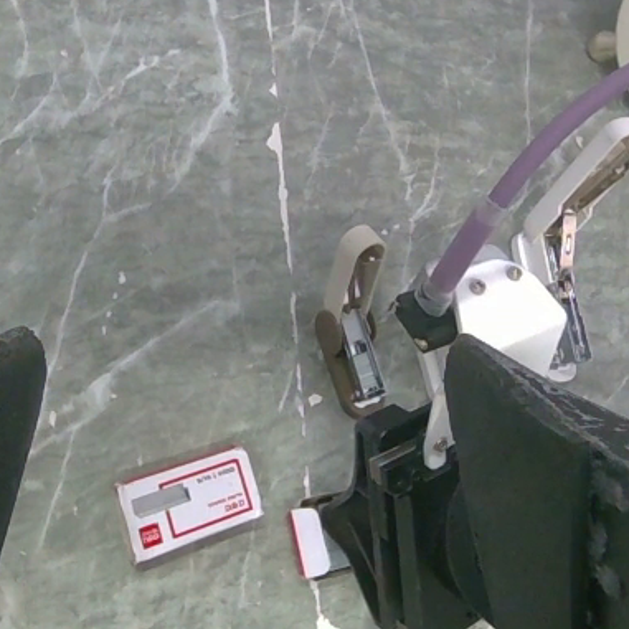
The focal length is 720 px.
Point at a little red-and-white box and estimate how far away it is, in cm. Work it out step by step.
Position in the image: (187, 502)
Opposite edges: (126, 525), (254, 482)
Size in the image = sqrt((254 - 126)^2 + (525 - 482)^2) = 135 px
Real size ≈ 6.7 cm
Depth = focal length * real size / size in the image = 720 * 6.7 / 135 = 35.7 cm
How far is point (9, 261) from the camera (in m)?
0.371
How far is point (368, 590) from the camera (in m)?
0.329
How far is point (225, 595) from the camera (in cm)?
35.9
